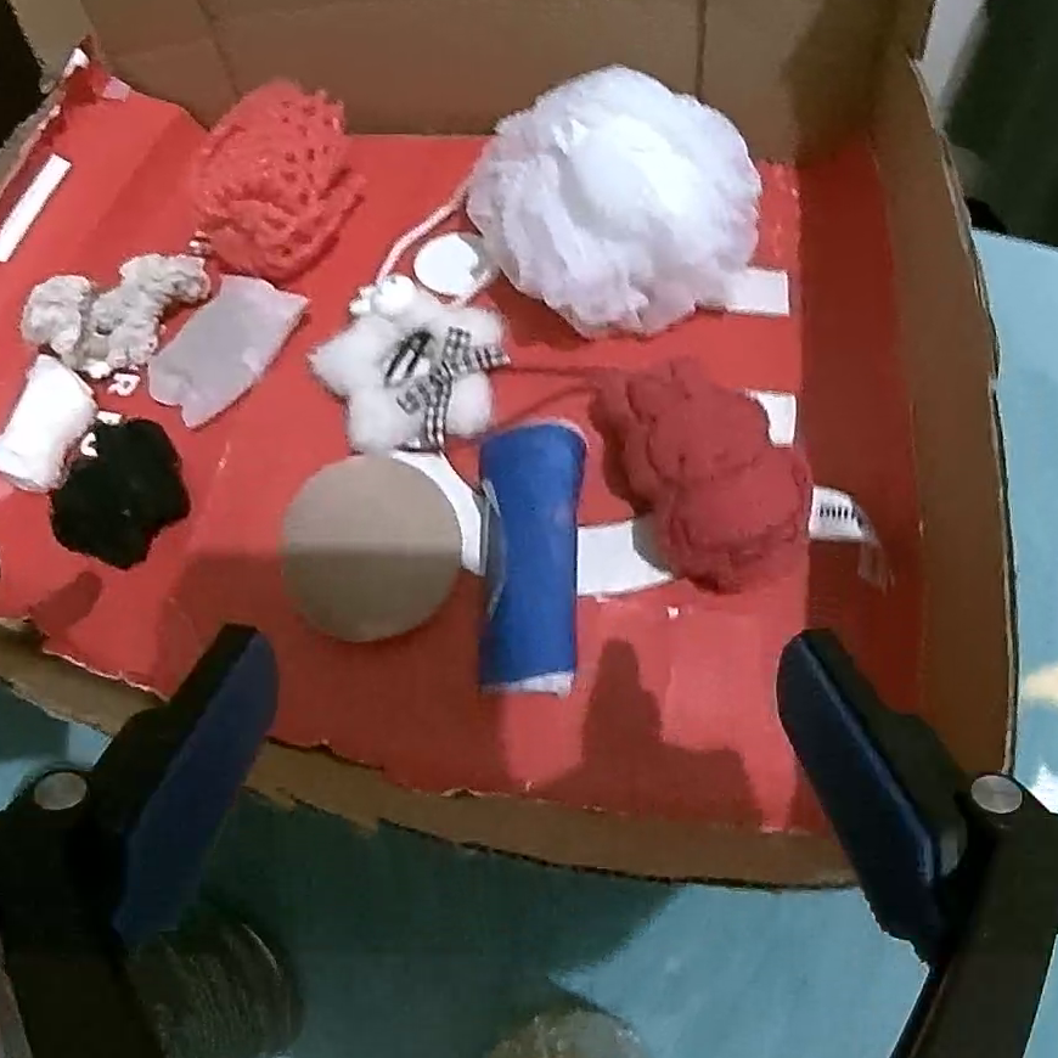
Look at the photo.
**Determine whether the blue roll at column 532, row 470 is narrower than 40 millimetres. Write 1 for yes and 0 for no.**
1

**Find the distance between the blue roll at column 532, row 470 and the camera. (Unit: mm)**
205 millimetres

